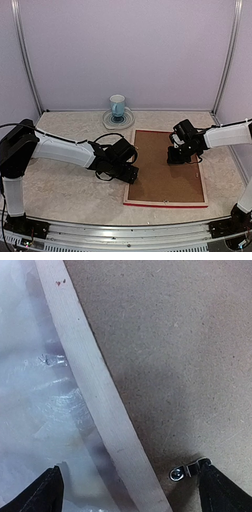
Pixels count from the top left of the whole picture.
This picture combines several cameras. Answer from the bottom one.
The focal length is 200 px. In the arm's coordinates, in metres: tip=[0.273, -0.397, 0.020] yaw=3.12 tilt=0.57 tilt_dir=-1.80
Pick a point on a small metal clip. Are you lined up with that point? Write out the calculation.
Small metal clip: pixel (186, 471)
Going straight down, the gripper lands at: (130, 478)
Gap right in the picture ≈ 0.032 m
Gap up in the picture ≈ 0.000 m
Picture right, in the arm's axes = (cos(yaw), sin(yaw)) = (cos(3.12), sin(3.12)) = (-1.000, 0.022)
Picture up, in the arm's axes = (-sin(yaw), cos(yaw)) = (-0.022, -1.000)
Move = gap right · picture right + gap up · picture up = 0.032 · (-1.000, 0.022) + 0.000 · (-0.022, -1.000) = (-0.032, 0.001) m
Target = tip + move = (0.273, -0.397) + (-0.032, 0.001) = (0.241, -0.396) m
Distance to move = √((-0.032)² + 0.001²) = 0.032 m
Lined up (within 0.02 m)? 0.032 ≥ 0.02, so no
